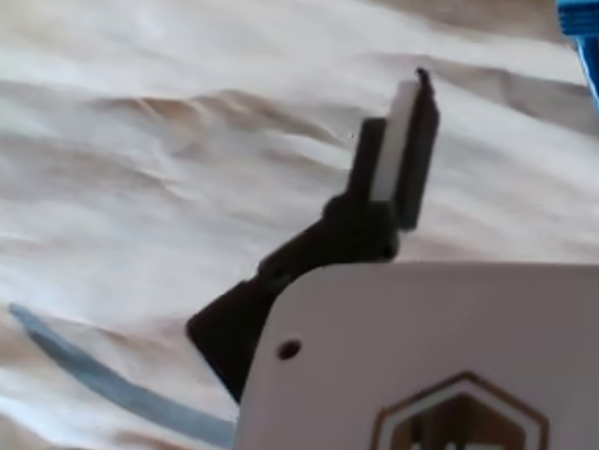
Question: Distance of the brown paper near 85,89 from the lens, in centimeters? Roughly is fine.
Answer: The brown paper near 85,89 sits about 39 centimeters away.

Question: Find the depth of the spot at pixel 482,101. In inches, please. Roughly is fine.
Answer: Roughly 14 inches from the viewpoint.

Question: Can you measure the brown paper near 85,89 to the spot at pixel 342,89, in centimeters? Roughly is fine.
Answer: 9 centimeters or so.

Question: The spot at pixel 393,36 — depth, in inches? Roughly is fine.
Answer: The spot at pixel 393,36 sits about 13 inches away.

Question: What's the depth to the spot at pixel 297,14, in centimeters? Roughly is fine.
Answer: About 33 centimeters from the camera.

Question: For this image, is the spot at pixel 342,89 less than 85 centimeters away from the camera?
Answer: Yes.

